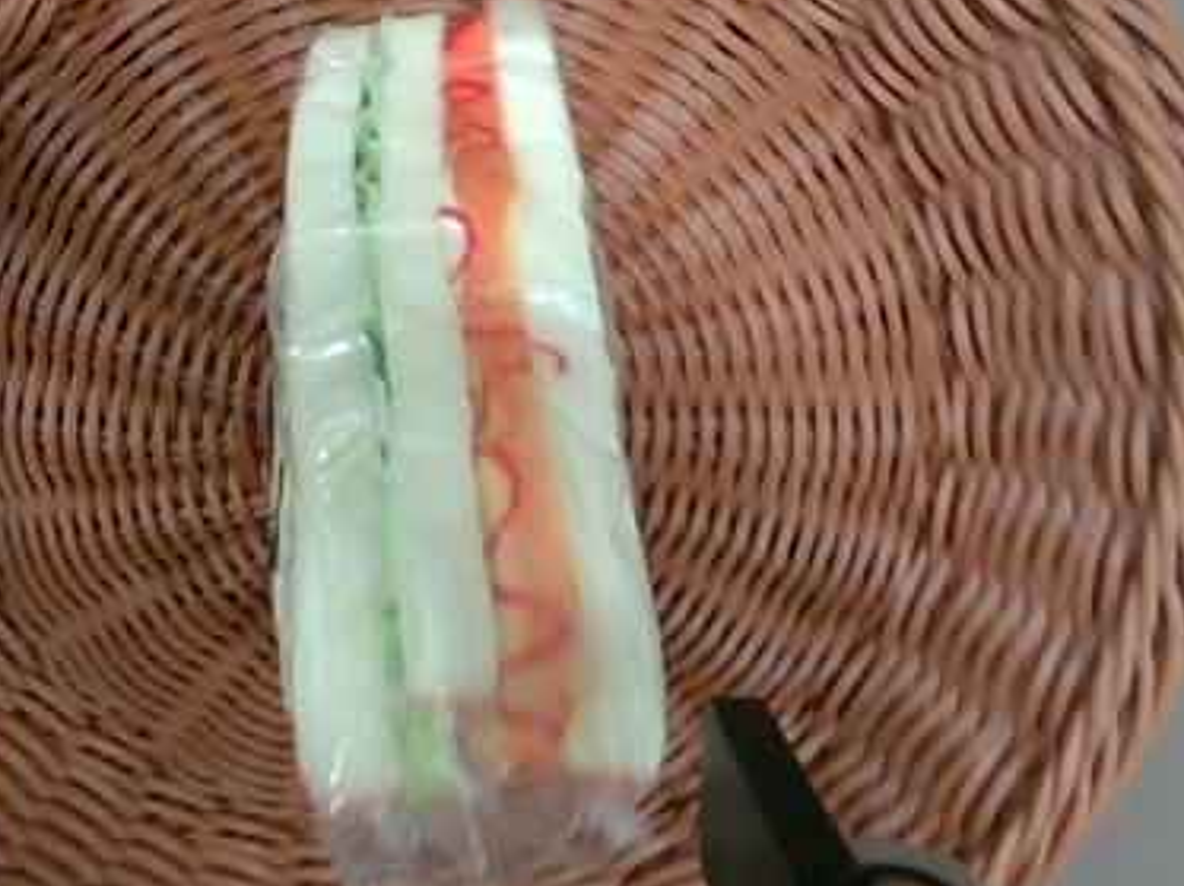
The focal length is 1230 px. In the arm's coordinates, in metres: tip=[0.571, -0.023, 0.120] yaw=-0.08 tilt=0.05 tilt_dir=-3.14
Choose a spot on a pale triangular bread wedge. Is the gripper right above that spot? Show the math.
Pale triangular bread wedge: at (461, 465)
Where the gripper would land: (349, 715)
Offset right in the picture ≈ 0.015 m
Offset up in the picture ≈ 0.030 m
Picture right, in the arm's axes = (cos(yaw), sin(yaw)) = (cos(-0.08), sin(-0.08)) = (0.997, -0.080)
Picture up, in the arm's axes = (-sin(yaw), cos(yaw)) = (0.080, 0.997)
Move = offset right · picture right + offset up · picture up = 0.015 · (0.997, -0.080) + 0.030 · (0.080, 0.997) = (0.017, 0.029) m
Target = tip + move = (0.571, -0.023) + (0.017, 0.029) = (0.588, 0.006) m
Length of the move = √(0.017² + 0.029²) = 0.034 m
Lined up (within 0.02 m)? 0.034 ≥ 0.02, so no
